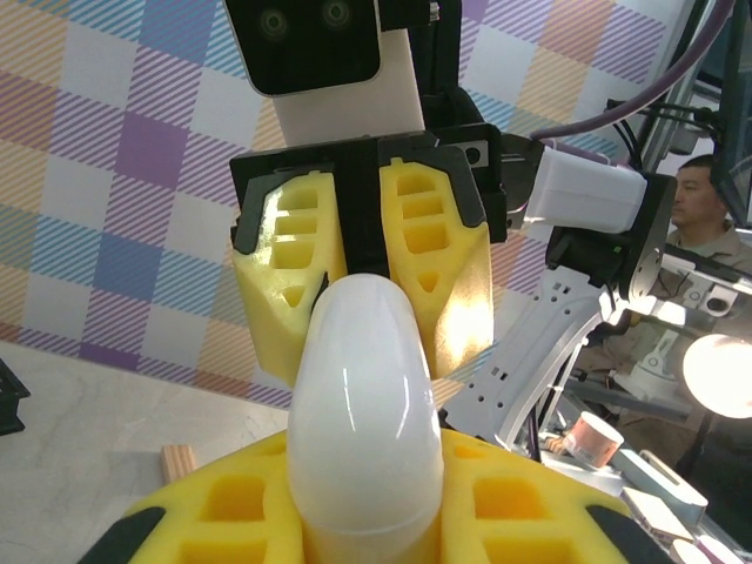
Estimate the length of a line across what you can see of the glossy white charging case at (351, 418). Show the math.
Real size ≈ 2.1 cm
Edges: (288, 418), (437, 418)
Apparent size = 437 - 288 = 149 px
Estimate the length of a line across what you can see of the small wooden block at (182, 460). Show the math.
Real size ≈ 3.4 cm
Edges: (161, 465), (195, 458)
Apparent size = √((195 - 161)² + (465 - 458)²) = 35 px
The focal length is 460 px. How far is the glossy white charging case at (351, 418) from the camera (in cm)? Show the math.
Depth = focal length × real size / apparent size = 460 × 2.1 / 149 = 6.5 cm
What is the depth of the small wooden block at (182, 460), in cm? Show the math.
Depth = focal length × real size / apparent size = 460 × 3.4 / 35 = 44.7 cm
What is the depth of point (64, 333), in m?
0.698
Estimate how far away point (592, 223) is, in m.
0.385
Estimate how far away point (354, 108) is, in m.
0.155
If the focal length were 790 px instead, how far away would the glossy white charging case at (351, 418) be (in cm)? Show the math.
Depth = focal length × real size / apparent size = 790 × 2.1 / 149 = 11.1 cm
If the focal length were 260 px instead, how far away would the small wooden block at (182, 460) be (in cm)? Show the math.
Depth = focal length × real size / apparent size = 260 × 3.4 / 35 = 25.3 cm
